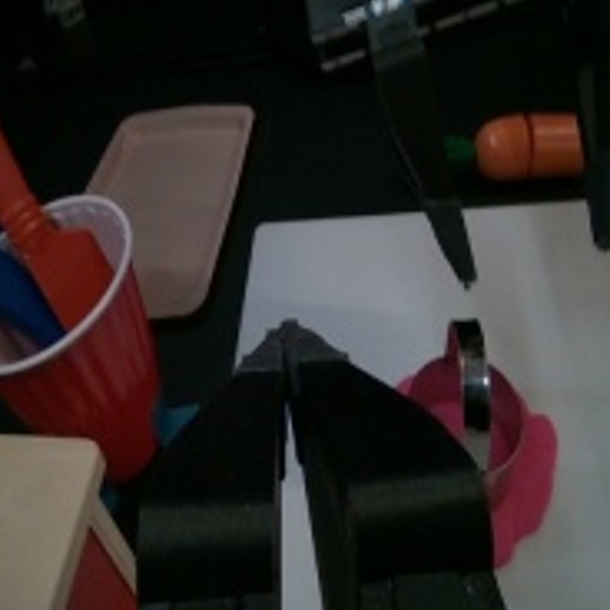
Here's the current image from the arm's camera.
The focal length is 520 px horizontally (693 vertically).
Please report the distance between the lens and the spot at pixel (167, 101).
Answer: approximately 22.5 inches
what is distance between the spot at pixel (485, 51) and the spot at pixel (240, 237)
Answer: approximately 12.4 inches
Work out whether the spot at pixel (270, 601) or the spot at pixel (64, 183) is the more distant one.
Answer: the spot at pixel (64, 183)
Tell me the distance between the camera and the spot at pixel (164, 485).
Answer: approximately 3.0 inches
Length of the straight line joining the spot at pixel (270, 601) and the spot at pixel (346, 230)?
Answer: approximately 14.0 inches
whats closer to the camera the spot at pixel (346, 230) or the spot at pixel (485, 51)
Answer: the spot at pixel (346, 230)
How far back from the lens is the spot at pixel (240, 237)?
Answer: approximately 17.0 inches
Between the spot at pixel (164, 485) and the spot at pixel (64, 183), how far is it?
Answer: approximately 19.9 inches
